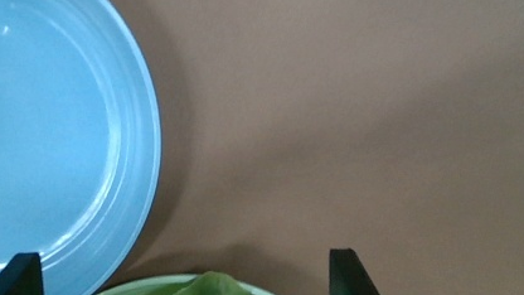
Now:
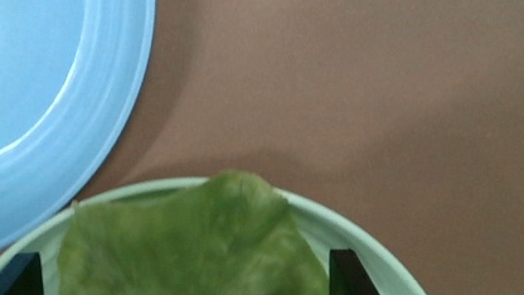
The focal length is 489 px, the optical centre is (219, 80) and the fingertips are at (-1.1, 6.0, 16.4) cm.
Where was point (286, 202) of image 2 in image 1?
[250, 293]
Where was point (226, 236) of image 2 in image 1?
out of view
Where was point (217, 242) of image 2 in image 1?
out of view
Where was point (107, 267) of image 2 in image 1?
out of view
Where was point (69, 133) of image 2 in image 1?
[97, 236]
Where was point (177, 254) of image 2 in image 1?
out of view
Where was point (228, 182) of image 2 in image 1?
[209, 281]
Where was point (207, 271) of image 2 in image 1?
out of view
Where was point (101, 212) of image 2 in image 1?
out of view
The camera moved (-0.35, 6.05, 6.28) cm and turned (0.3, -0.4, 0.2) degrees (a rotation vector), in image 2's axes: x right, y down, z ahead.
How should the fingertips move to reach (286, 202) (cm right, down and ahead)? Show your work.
Match in image 1: (250, 293)
Lens distortion: small
Without the rotation = (250, 293) rotated by (-0.3, 0.4, -0.2) degrees = (254, 296)
Disparity in y = 296 - 202 = 94 px
Pixels from centre = 296 - 80 = 216 px
Depth = (focal length * move down - pixels from centre * move ahead) / disparity = (489 * 6.05 - 216 * 6.28) / 94 = (2958.45 - 1356.48) / 94 = 1601.97 / 94 = 17.0 cm
Right of the camera = (x - centre x) * depth / focal length = (286 - 219) * 17.0 / 489 = 2.3 cm
Down from the camera = (y - centre y) * depth / focal length = (202 - 80) * 17.0 / 489 = 4.2 cm
From the fingertips = (right, down, depth) - fingertips = (2.3, 4.2, 17.0) - (-1.1, 6.0, 16.4) = (3.4, -1.8, 0.6) cm
Between the fingers? maybe
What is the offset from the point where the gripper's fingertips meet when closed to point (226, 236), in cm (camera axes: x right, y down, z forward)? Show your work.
Match in image 1: out of view, so can't triangulate
Depth by eye ≈ 16.1 cm
Right of the camera = (x - centre x) * depth / focal length = (226 - 219) * 16.1 / 489 = 0.2 cm
Down from the camera = (y - centre y) * depth / focal length = (236 - 80) * 16.1 / 489 = 5.1 cm
From the fingertips = (right, down, depth) - fingertips = (0.2, 5.1, 16.1) - (-1.1, 6.0, 16.4) = (1.3, -0.9, -0.3) cm
Between the fingers? yes
